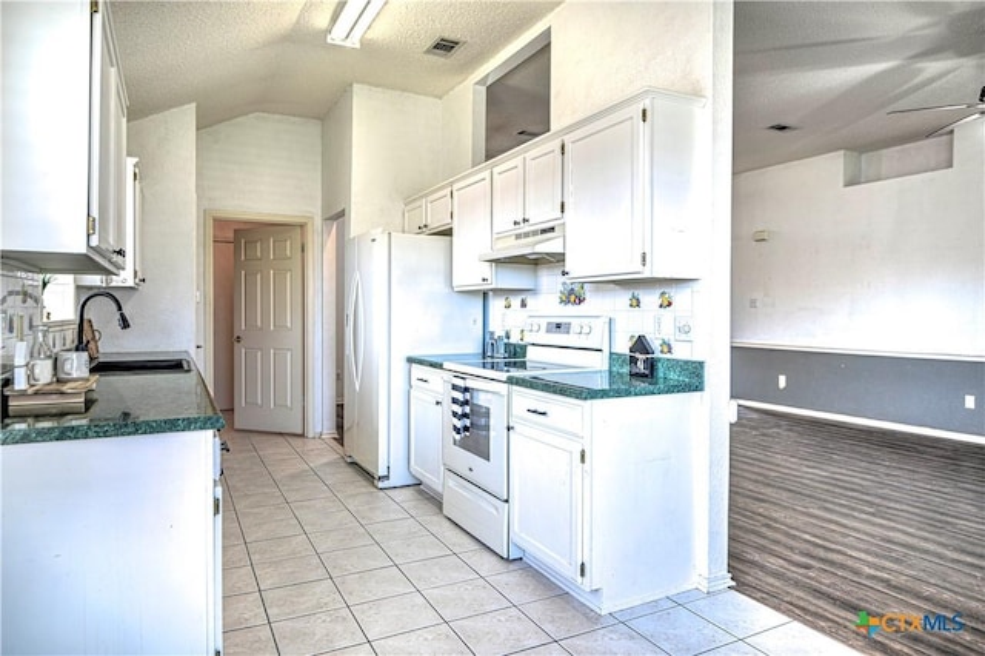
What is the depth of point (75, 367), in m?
2.139
